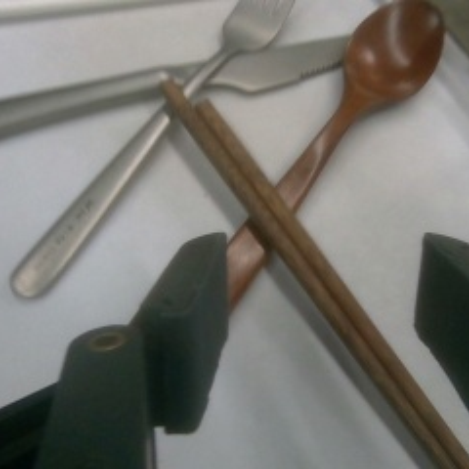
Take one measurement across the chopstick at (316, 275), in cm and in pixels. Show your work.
Physical size ≈ 1.2 cm
Opposite edges: (304, 285), (331, 265)
Size in pixels = sqrt((331 - 304)^2 + (285 - 265)^2) = 34 px
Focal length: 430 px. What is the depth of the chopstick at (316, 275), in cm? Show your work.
Depth = focal length * physical size / size in pixels = 430 * 1.2 / 34 = 15.2 cm
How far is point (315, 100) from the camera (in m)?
0.191
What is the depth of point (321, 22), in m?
0.212
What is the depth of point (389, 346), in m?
0.145
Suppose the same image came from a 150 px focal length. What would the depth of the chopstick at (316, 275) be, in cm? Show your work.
Depth = focal length * physical size / size in pixels = 150 * 1.2 / 34 = 5.3 cm
